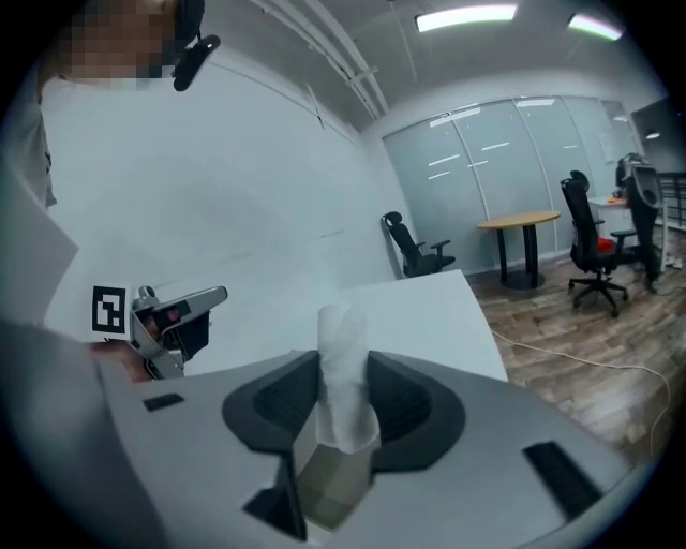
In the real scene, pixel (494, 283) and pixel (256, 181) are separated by 2.365 metres, point to point.
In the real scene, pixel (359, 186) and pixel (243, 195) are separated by 1.225 metres, point to point.
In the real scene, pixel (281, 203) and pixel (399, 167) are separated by 2.018 metres, point to point.
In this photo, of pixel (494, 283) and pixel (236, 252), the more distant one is pixel (494, 283).
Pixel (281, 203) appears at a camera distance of 0.624 metres.
